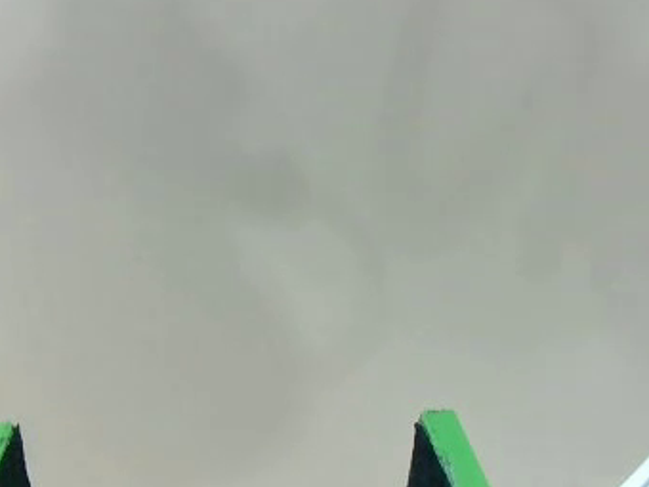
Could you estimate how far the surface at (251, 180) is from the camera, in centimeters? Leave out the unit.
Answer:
32.7
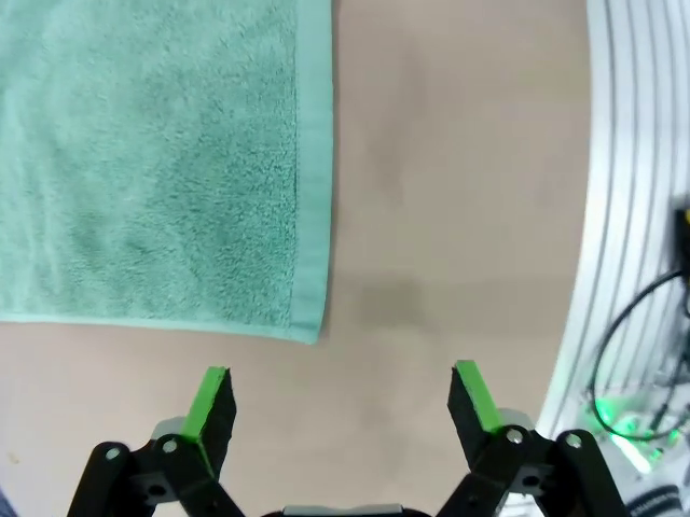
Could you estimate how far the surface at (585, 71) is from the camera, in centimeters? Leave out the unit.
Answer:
15.9
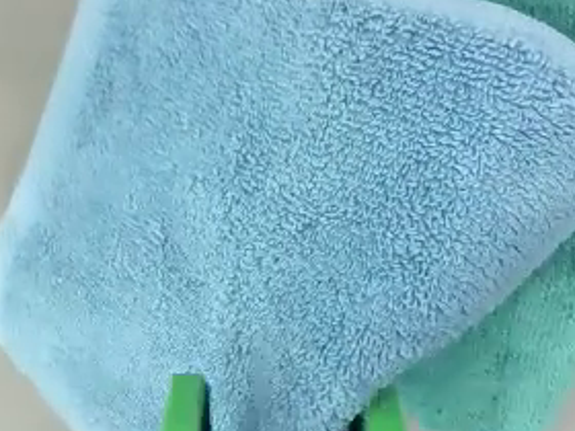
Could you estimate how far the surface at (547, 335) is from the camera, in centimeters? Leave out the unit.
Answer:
19.9
